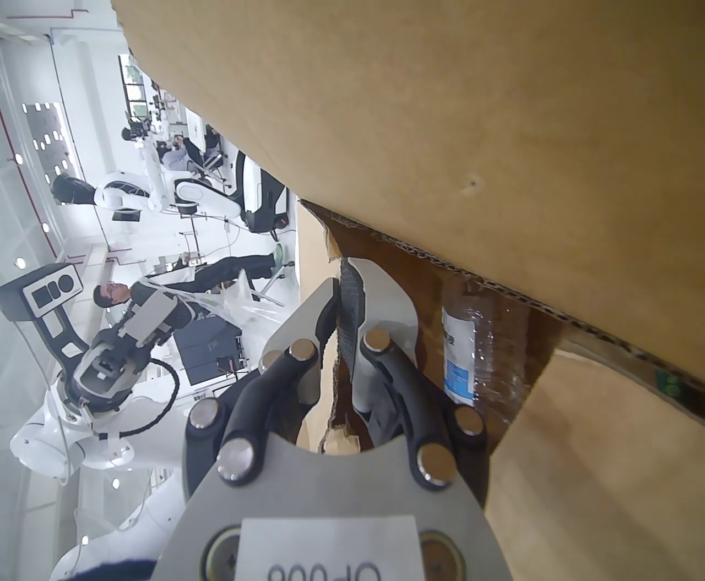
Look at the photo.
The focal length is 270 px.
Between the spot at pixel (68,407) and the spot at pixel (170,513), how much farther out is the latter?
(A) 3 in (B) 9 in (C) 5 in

(B) 9 in

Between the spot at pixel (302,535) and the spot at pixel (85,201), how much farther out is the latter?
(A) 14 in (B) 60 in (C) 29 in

(B) 60 in

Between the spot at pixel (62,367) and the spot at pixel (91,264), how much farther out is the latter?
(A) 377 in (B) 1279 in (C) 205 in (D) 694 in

(C) 205 in

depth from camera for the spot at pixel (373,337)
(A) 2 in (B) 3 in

(B) 3 in

